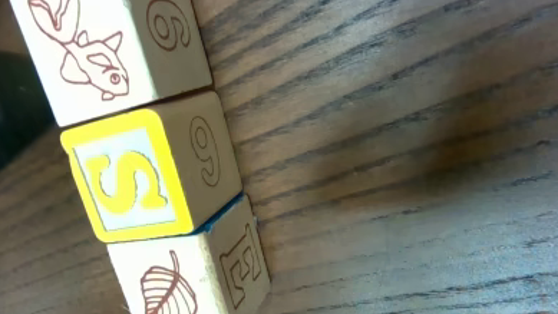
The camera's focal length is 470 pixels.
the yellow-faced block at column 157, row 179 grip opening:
1.6 inches
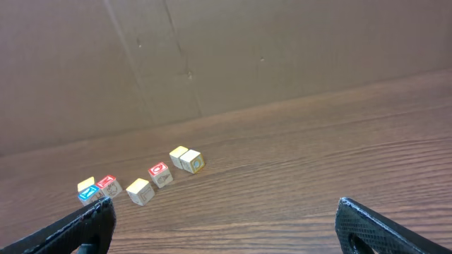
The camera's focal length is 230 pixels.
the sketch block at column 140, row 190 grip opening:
1.5 inches
